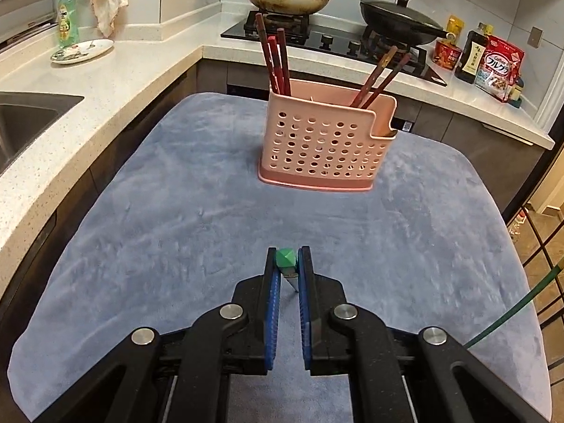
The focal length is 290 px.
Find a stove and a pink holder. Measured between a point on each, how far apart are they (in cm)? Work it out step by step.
Stove: pixel (369, 46), depth: about 93.0 cm
Pink holder: pixel (320, 143), depth: about 38.7 cm
Offset across the image: about 49.9 cm
Depth offset = 93.0 - 38.7 = 54.3 cm
Total distance = sqrt(offset across the image^2 + depth offset^2) = sqrt(49.9^2 + 54.3^2) = 73.7 cm
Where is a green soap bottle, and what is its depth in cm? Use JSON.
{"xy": [66, 35], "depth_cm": 64.5}
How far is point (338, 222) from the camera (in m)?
0.398
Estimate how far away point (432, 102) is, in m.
0.773
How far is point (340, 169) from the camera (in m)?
0.421
